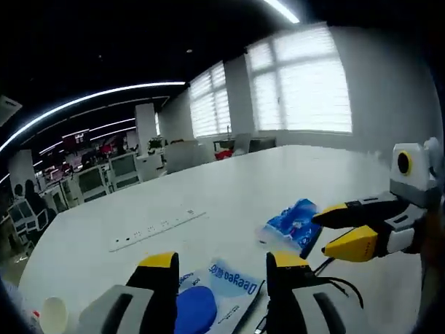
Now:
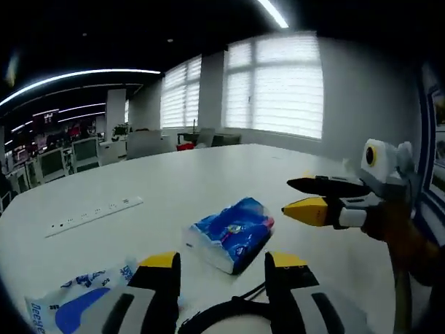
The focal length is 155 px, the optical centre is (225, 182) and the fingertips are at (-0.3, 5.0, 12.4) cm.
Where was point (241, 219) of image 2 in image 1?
[301, 216]
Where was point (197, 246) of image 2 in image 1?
[269, 241]
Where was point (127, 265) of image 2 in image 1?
[214, 264]
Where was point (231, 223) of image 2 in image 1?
[294, 220]
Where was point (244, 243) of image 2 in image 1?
[306, 235]
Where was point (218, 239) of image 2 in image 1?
[287, 233]
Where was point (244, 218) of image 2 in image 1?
[303, 216]
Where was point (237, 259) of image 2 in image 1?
[304, 247]
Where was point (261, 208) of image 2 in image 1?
[314, 206]
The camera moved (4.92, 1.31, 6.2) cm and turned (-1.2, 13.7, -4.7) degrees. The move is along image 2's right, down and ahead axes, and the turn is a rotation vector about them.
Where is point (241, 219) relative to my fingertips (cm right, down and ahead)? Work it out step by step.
Same point in image 1: (301, 216)
Lens distortion: too large to triangulate
Depth ≈ 24.1 cm
Right of the camera = (x − centre x) × depth ÷ focal length = (241 − 225) × 24.1 ÷ 155 = 2.5 cm
Down from the camera = (y − centre y) × depth ÷ focal length = (219 − 182) × 24.1 ÷ 155 = 5.8 cm
From the fingertips = (right, down, depth) − fingertips = (2.5, 5.8, 24.1) − (-0.3, 5.0, 12.4) = (2.8, 0.8, 11.7) cm
Would closing now pinch that exact spot? no
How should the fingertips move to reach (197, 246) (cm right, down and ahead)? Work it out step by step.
Same point in image 1: (269, 241)
Lens distortion: too large to triangulate
Depth ≈ 20.7 cm
Right of the camera ≈ -4.1 cm
Down from the camera ≈ 9.1 cm
From the fingertips = (right, down, depth) − fingertips = (-4.1, 9.1, 20.7) − (-0.3, 5.0, 12.4) = (-3.8, 4.1, 8.3) cm
Would closing now pinch that exact spot? no
